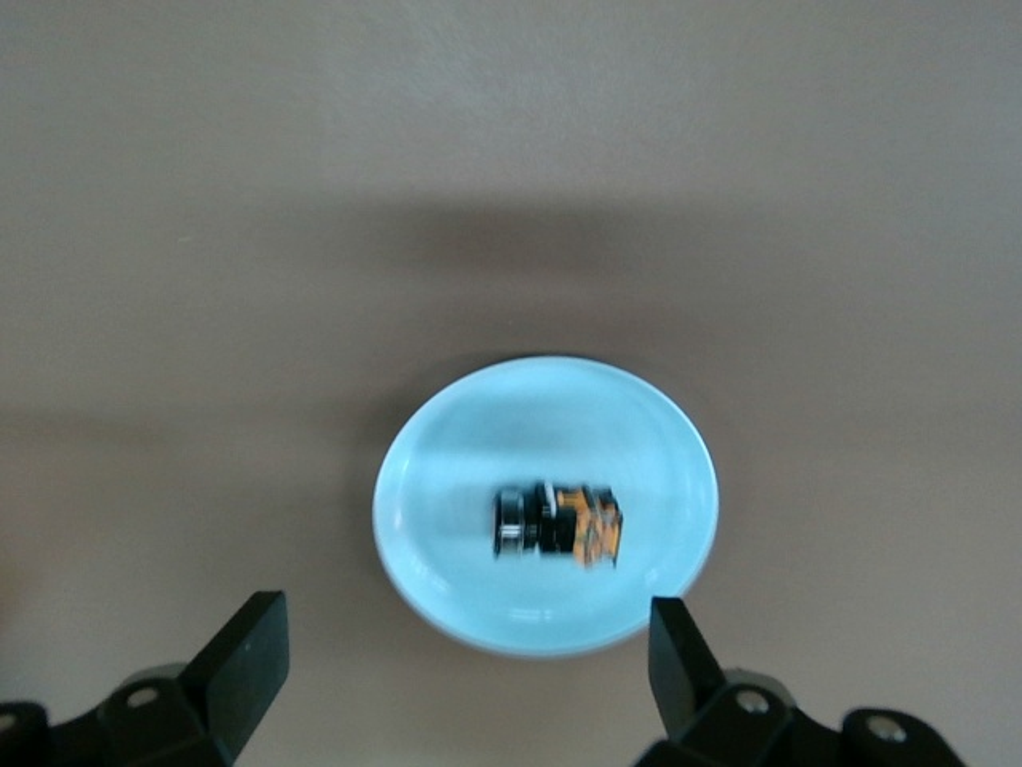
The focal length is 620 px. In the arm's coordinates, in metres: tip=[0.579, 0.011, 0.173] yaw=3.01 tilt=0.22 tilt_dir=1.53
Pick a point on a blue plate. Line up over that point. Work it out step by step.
Blue plate: at (527, 422)
Going straight down, the gripper lands at: (483, 395)
Offset right in the picture ≈ 0.022 m
Offset up in the picture ≈ -0.017 m
Picture right, in the arm's axes = (cos(yaw), sin(yaw)) = (cos(3.01), sin(3.01)) = (-0.991, 0.131)
Picture up, in the arm's axes = (-sin(yaw), cos(yaw)) = (-0.131, -0.991)
Move = offset right × picture right + offset up × picture up = 0.022 × (-0.991, 0.131) + (-0.017) × (-0.131, -0.991) = (-0.020, 0.020) m
Goal = tip + move = (0.579, 0.011) + (-0.020, 0.020) = (0.559, 0.031) m
Length of the move = √((-0.020)² + 0.020²) = 0.028 m
Already lined up (within 0.02 m)? 0.028 ≥ 0.02, so no
